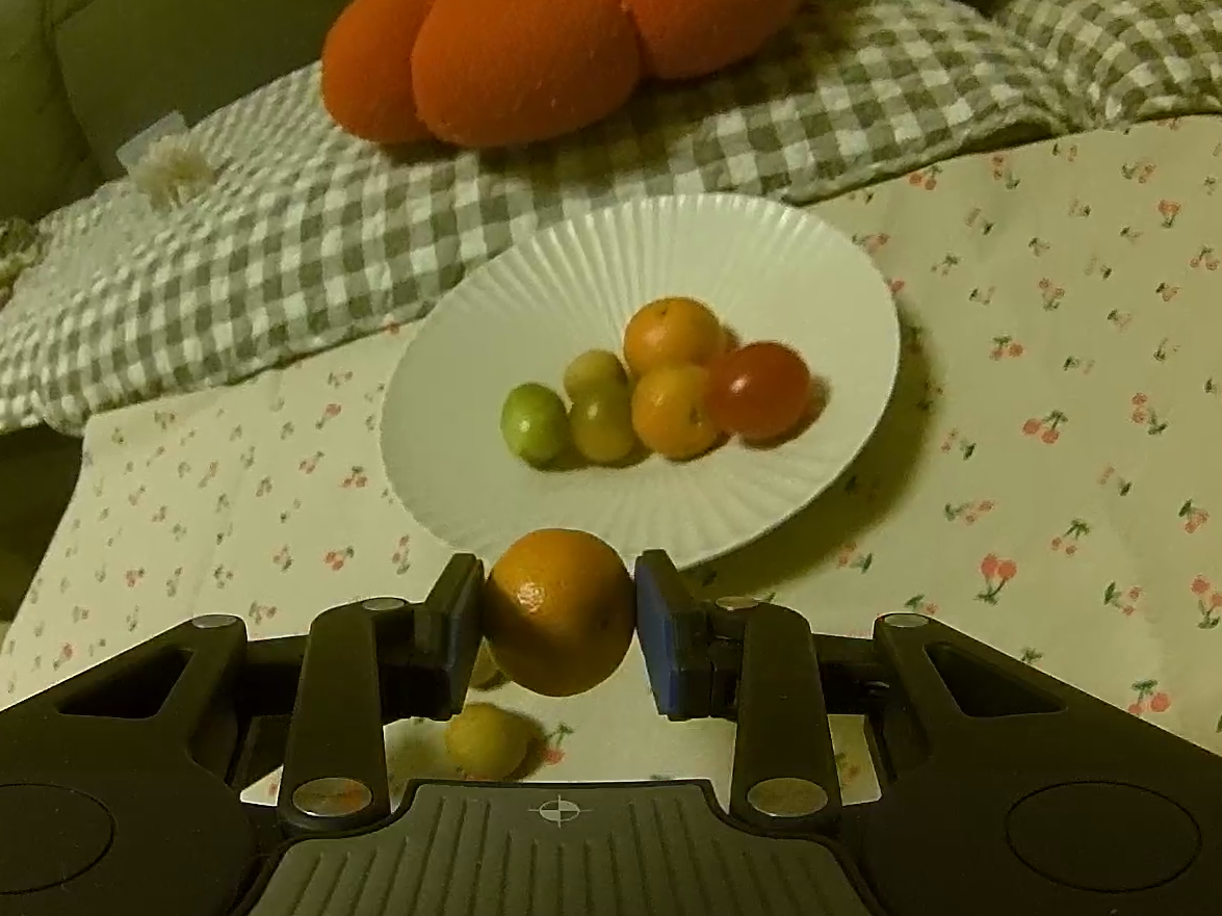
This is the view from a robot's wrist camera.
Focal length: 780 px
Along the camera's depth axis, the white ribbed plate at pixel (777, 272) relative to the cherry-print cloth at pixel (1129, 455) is farther.
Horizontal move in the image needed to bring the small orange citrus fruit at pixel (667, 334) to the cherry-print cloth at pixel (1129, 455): right.
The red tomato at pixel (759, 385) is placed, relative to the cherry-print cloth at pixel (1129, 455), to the left in this shot.
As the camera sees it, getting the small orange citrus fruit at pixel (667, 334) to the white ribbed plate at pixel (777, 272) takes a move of 5 centimetres right, 3 centimetres up and 2 centimetres forward.
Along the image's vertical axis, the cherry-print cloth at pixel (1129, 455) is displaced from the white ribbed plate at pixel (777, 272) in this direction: down.
